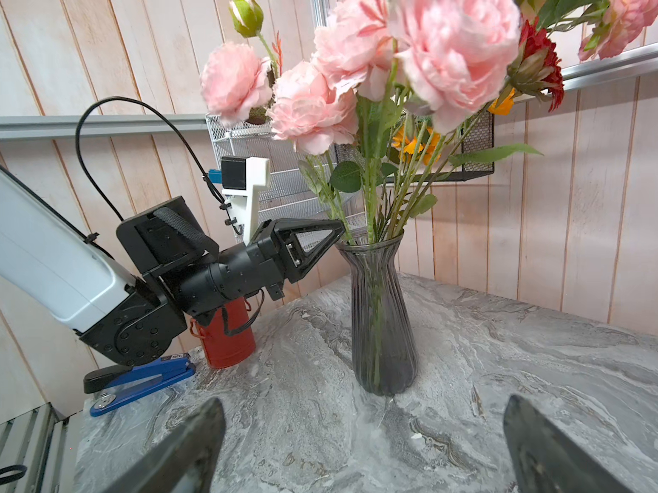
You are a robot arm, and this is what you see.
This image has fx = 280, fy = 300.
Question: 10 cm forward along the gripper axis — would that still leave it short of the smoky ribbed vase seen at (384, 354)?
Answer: Yes.

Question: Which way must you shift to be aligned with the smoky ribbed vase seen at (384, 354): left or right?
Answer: Right.

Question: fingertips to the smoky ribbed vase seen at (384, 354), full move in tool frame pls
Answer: Right 2.2 cm / down 20.7 cm / forward 23.0 cm.

